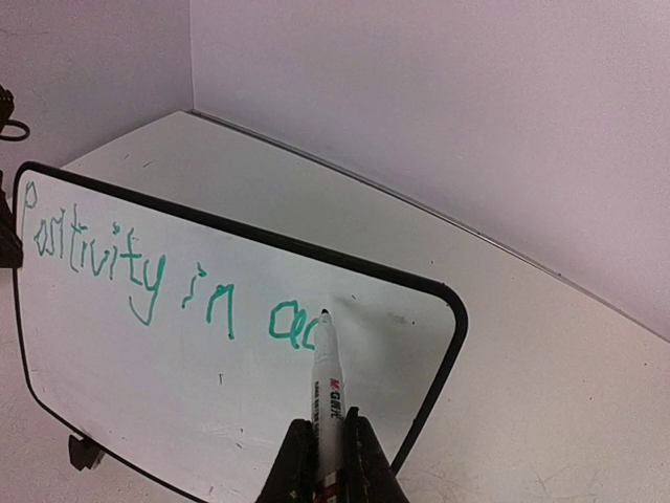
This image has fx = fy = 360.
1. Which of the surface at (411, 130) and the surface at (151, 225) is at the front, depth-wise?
Looks like the surface at (151, 225).
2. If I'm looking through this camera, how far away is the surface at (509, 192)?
I'd estimate 485 millimeters.
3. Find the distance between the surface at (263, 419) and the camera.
It's about 180 millimeters away.
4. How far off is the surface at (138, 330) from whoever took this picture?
Somewhere near 184 millimeters.
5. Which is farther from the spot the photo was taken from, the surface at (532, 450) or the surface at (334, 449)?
The surface at (532, 450), it's more distant.
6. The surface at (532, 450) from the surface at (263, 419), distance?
276 millimeters or so.
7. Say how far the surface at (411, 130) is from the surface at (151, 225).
approx 455 millimeters
